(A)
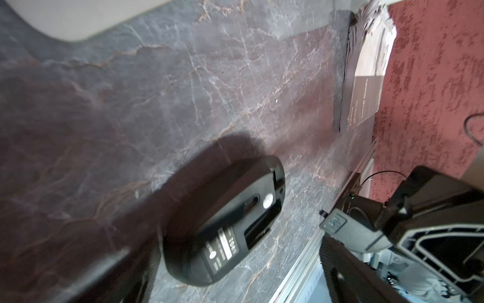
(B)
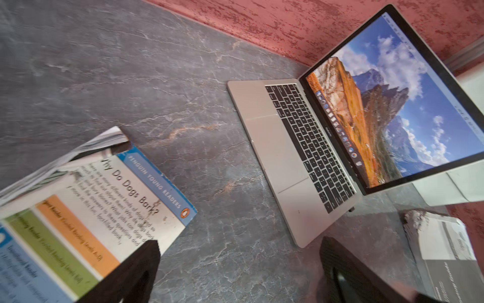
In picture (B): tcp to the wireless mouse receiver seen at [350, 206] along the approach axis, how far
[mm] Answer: 193 mm
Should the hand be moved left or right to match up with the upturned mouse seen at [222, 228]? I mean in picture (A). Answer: Left
